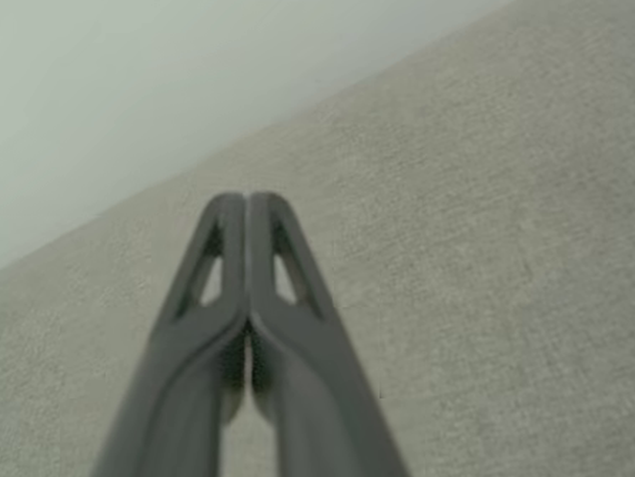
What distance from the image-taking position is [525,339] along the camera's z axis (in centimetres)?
25.2

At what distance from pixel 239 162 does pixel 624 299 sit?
0.927ft

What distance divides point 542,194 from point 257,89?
425mm

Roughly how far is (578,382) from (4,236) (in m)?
0.72

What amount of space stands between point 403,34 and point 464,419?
1.525ft

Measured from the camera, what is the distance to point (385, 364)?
10.76 inches

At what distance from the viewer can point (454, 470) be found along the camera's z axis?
9.19 inches

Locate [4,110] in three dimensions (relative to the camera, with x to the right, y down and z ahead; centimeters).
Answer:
(-32.5, -13.2, 68.5)

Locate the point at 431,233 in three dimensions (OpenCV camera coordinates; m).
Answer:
(0.048, -0.003, 0.309)

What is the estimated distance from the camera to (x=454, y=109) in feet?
1.22

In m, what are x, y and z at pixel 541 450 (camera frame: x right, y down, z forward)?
(0.067, 0.064, 0.225)

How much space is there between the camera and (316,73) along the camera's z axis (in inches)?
25.98

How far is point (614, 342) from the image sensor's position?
0.774ft

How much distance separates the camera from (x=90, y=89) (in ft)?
2.20

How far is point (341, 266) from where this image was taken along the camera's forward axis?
324mm

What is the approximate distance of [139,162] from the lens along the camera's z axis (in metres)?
0.72
